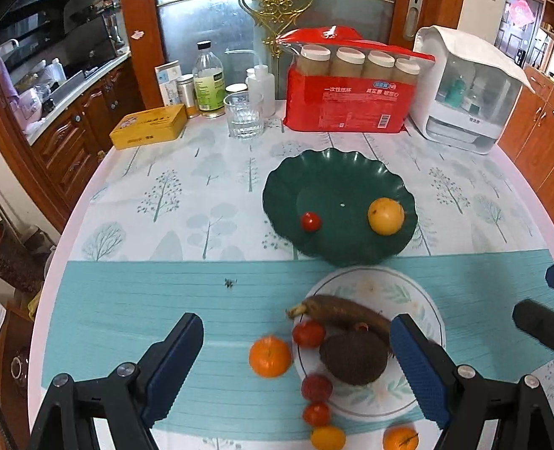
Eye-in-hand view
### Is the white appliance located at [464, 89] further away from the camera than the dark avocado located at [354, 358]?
Yes.

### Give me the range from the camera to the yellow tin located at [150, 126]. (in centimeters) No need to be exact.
52 centimeters.

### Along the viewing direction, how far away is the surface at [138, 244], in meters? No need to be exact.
0.37 meters.

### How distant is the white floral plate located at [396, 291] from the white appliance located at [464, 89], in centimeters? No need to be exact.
51 centimeters.

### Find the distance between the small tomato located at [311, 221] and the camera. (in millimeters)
357 millimeters.

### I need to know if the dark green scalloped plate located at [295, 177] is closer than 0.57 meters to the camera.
Yes.

